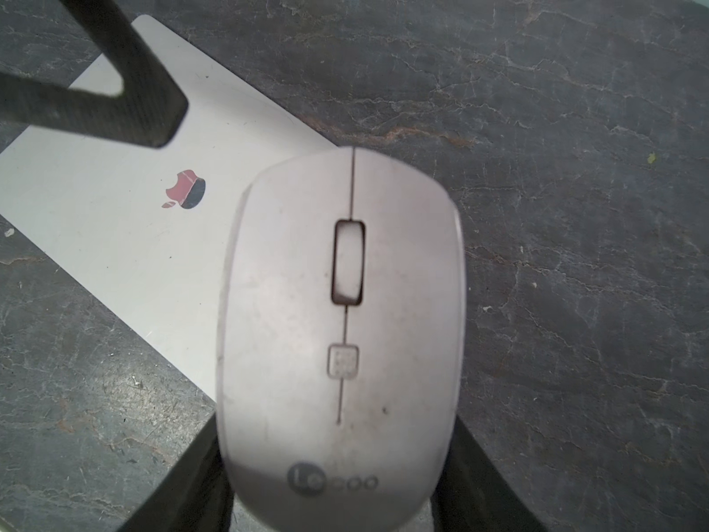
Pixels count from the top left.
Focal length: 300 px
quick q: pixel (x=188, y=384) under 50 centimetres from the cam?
yes
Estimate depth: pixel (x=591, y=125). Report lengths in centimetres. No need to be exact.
31 centimetres
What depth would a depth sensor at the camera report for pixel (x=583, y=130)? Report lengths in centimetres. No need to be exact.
31 centimetres
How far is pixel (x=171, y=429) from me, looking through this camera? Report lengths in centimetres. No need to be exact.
21 centimetres
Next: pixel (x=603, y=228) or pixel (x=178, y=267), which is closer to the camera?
pixel (x=178, y=267)
